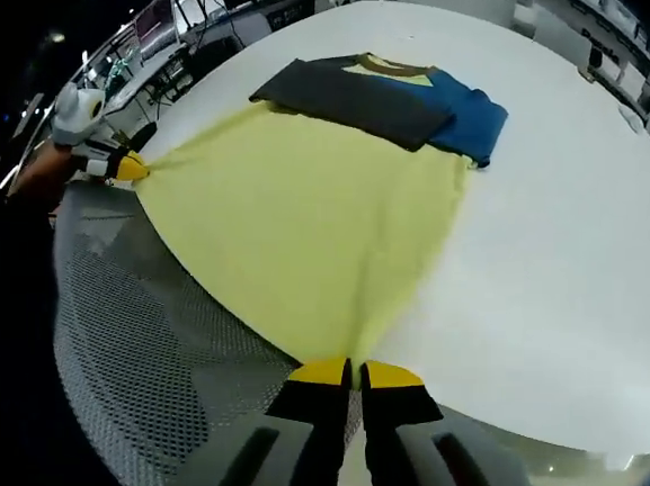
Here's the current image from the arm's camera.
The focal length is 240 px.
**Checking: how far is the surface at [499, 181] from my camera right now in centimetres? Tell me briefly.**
Maybe 20 cm.

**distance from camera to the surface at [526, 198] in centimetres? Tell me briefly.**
I'd estimate 18 cm.

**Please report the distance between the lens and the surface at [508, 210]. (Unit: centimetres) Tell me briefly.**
It's 18 cm away.

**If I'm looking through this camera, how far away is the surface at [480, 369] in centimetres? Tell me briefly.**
Roughly 14 cm.

